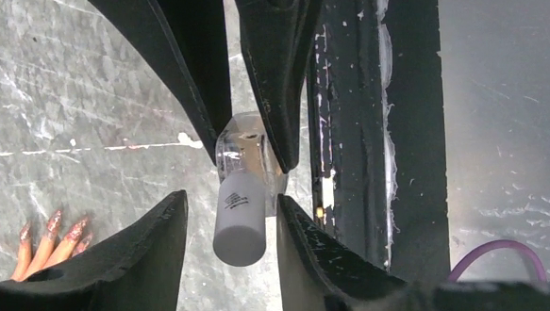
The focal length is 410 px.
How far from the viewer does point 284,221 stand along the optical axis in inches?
4.55

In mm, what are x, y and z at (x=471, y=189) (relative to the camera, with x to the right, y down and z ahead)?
(185, 33, 396)

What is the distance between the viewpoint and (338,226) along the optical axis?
0.412 metres

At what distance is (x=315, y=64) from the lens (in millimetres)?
404

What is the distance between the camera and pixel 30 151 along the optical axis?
435mm

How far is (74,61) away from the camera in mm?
425

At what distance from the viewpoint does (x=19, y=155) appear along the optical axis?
0.436m

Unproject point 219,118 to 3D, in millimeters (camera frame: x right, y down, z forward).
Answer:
(-21, -14, 149)

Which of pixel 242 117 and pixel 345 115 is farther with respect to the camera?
pixel 345 115

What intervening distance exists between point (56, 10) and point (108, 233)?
0.814 feet

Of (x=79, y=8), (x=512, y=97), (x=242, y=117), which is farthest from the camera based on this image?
(x=79, y=8)

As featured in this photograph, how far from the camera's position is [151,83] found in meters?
0.419

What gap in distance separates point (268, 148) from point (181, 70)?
0.042 metres

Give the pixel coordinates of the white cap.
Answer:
(241,230)

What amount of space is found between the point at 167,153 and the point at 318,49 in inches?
7.34

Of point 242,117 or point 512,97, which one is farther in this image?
point 512,97

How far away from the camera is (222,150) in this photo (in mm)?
146

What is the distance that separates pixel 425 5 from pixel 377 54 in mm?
61
